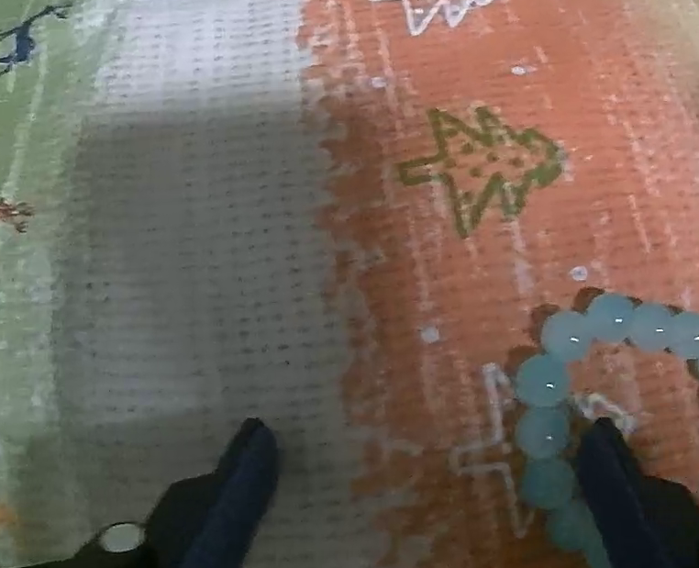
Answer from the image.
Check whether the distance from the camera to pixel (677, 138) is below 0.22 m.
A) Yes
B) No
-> A) Yes
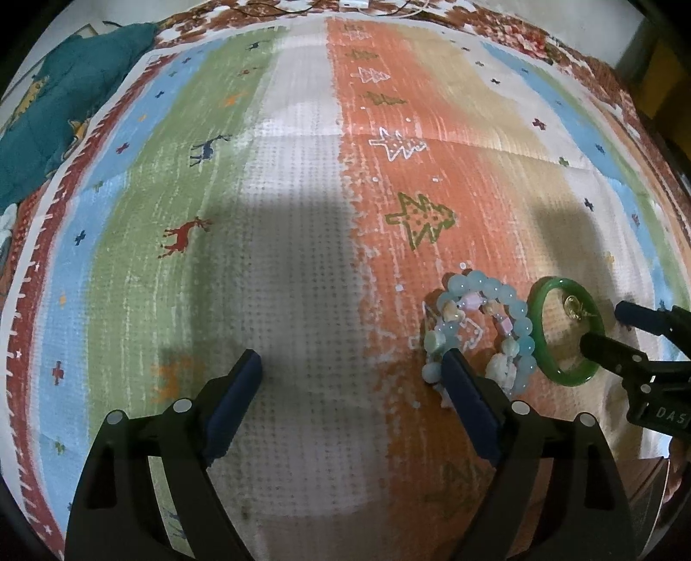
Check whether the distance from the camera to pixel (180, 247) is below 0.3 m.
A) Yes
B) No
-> A) Yes
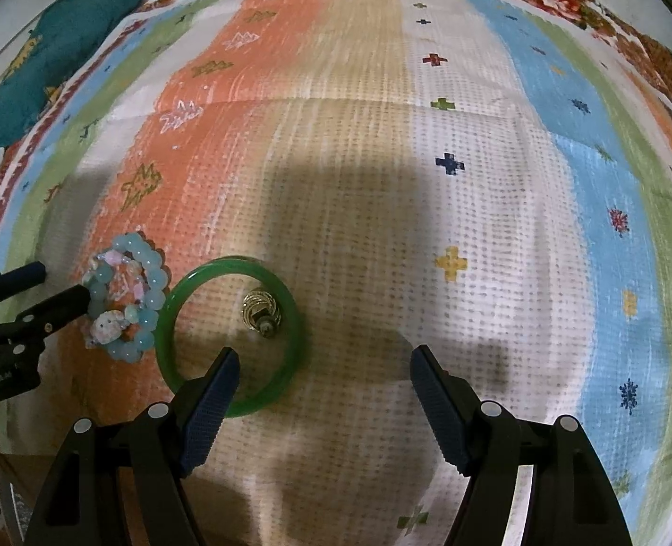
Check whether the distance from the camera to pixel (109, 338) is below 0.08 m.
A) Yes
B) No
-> B) No
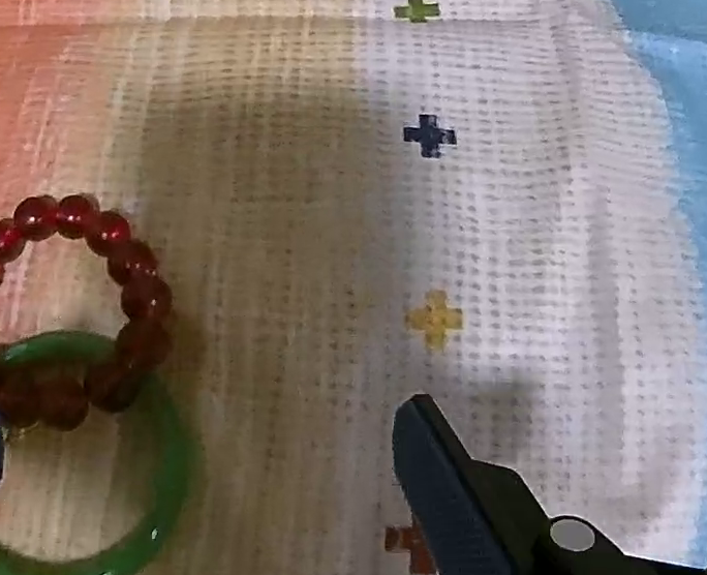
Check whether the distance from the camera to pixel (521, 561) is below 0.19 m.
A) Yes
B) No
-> A) Yes
